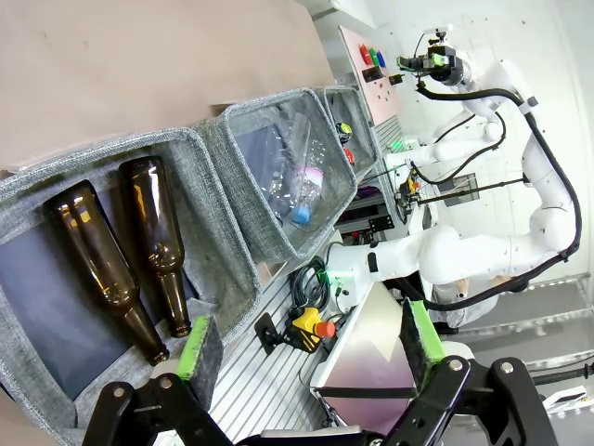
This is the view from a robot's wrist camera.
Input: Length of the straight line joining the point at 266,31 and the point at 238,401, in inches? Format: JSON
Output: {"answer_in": 31.6}
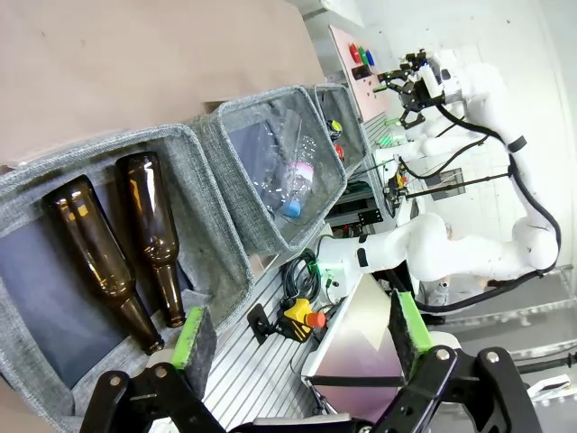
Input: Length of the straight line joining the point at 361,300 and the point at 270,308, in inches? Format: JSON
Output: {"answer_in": 19.2}
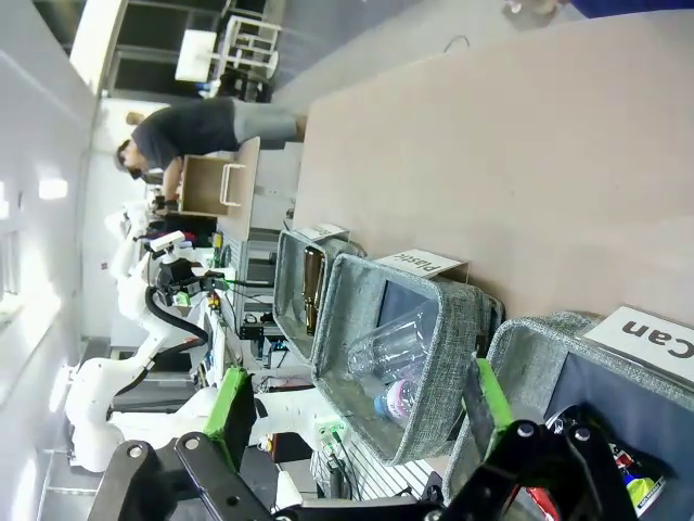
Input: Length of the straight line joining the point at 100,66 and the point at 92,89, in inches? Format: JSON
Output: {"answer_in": 15.3}
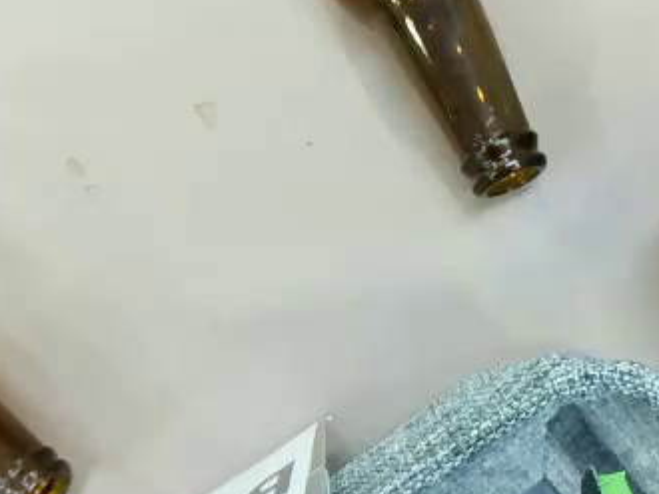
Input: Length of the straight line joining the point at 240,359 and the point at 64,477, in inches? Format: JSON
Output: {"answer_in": 3.1}
